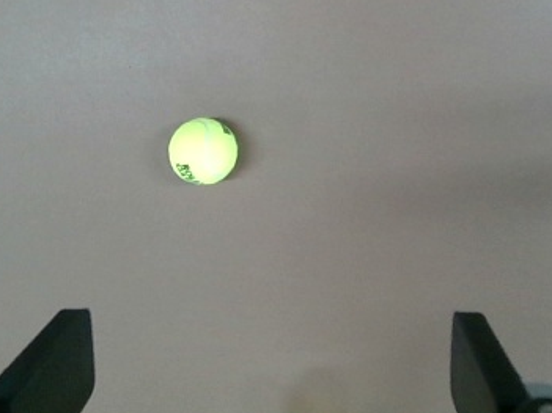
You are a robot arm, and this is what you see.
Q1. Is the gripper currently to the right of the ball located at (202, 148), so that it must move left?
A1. yes

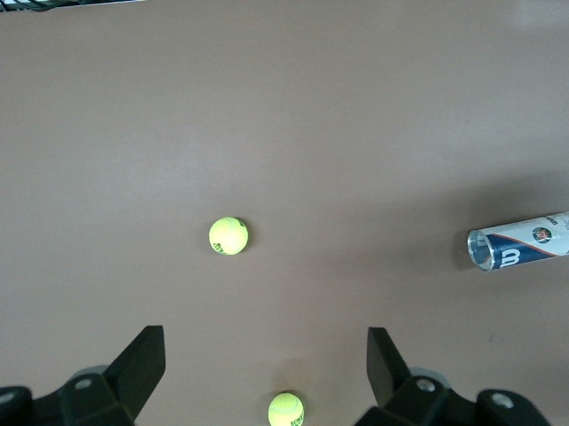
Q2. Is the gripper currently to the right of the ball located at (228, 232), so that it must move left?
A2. yes

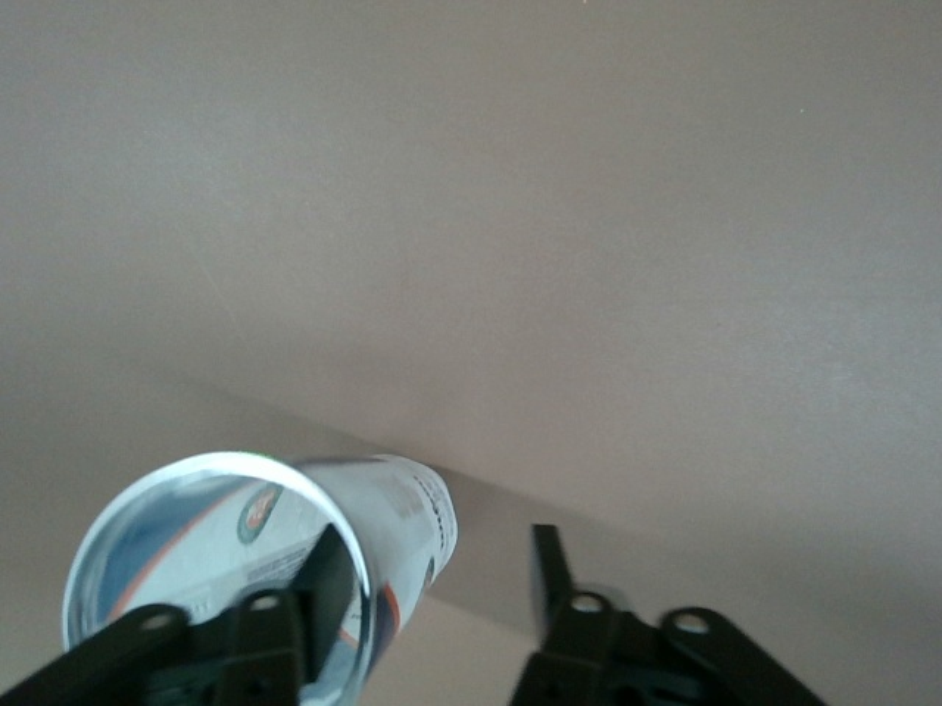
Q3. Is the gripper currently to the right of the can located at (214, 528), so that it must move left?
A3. yes

